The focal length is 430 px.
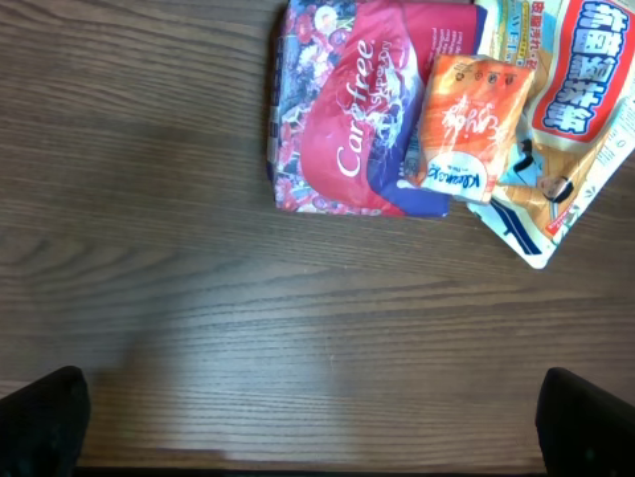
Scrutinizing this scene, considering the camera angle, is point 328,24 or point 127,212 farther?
point 127,212

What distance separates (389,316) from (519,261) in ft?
0.40

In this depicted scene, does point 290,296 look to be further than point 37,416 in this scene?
Yes

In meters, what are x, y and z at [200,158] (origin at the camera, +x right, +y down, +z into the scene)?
(-0.084, -0.057, 0.304)

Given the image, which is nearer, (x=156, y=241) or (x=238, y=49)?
(x=238, y=49)

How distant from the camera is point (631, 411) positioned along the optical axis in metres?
0.07

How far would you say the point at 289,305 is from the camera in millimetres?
348

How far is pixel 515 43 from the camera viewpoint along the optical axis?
293 mm

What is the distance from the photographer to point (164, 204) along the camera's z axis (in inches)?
12.21

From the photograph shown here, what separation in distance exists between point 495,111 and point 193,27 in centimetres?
19.7

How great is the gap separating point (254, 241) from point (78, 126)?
145mm

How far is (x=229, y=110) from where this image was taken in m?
0.30

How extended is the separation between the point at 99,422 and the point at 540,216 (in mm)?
373

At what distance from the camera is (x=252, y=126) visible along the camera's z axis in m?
0.30

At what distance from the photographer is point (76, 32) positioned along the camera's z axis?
10.63 inches

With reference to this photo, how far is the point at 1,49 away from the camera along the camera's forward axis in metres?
0.27

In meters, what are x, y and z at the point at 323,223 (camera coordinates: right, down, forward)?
(0.004, -0.012, 0.333)
